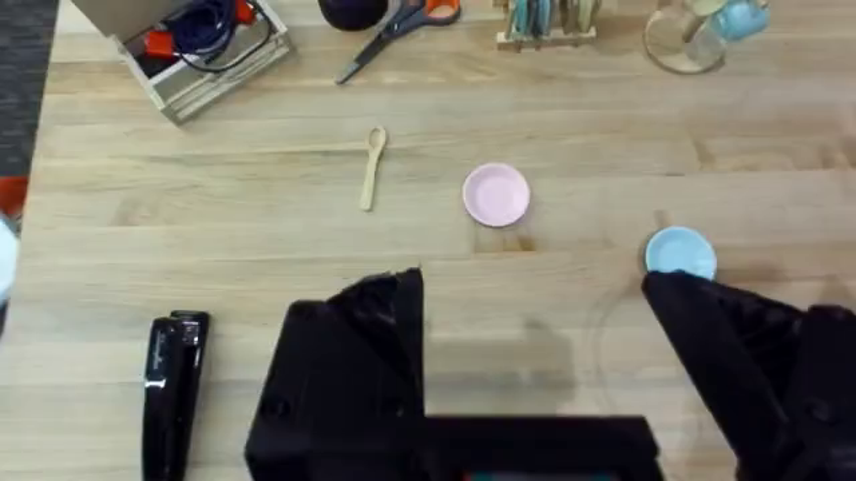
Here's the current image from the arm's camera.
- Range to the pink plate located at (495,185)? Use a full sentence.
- Relative to the camera, the pink plate located at (495,185) sits at a depth of 23.3 inches.
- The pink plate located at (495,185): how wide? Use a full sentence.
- The true width of the pink plate located at (495,185) is 3.1 inches.
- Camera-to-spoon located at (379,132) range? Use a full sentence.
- In this image, the depth of the spoon located at (379,132) is roughly 24.2 inches.
